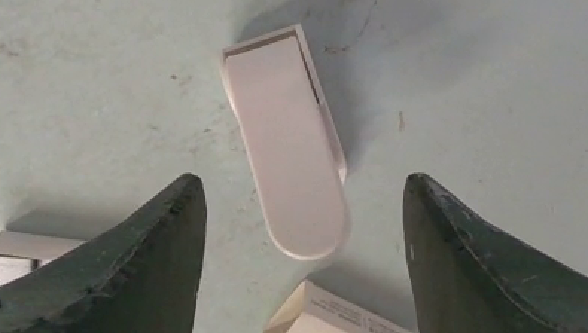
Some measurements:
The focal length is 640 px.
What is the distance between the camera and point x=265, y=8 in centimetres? 20.0 centimeters
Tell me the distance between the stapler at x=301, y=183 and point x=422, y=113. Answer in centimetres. 6.3 centimeters
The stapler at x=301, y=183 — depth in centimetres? 18.0 centimeters
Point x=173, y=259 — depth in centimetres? 11.1 centimeters
